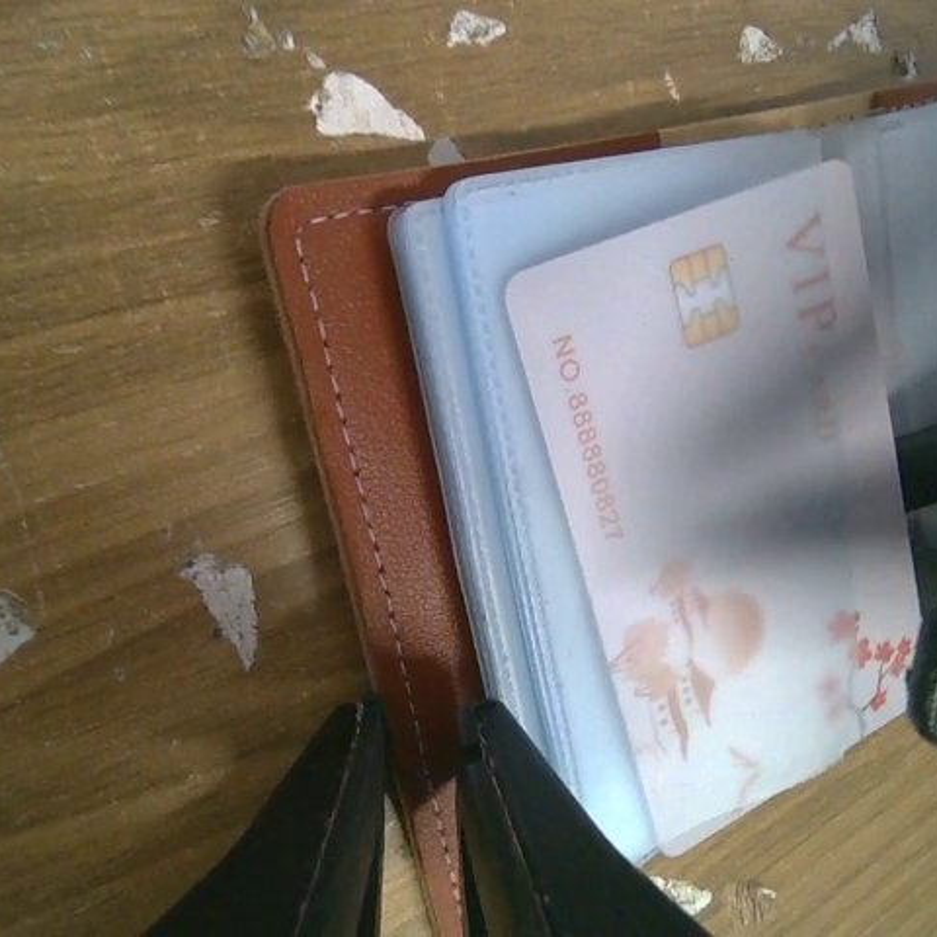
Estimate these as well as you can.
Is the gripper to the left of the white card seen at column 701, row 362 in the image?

yes

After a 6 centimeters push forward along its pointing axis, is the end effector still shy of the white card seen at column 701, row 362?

no

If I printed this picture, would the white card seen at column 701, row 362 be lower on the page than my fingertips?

no

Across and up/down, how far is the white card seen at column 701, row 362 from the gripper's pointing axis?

3.6 centimeters right, 4.3 centimeters up

